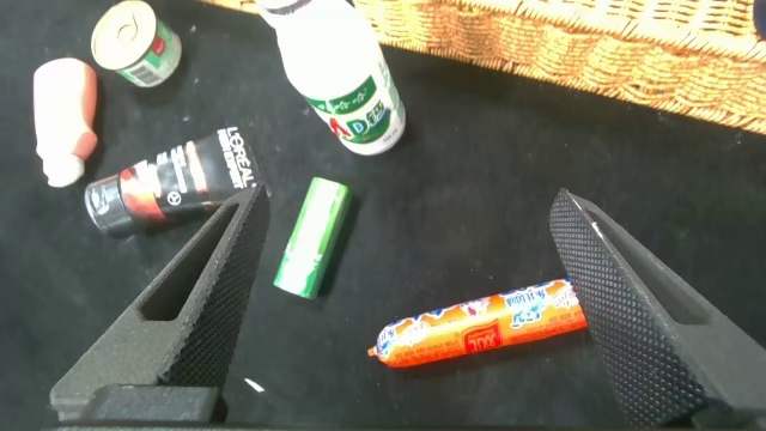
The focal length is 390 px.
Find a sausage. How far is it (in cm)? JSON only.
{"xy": [479, 326], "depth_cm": 22.5}
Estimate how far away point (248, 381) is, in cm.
28.5
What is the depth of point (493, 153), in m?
0.27
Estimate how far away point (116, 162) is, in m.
0.36
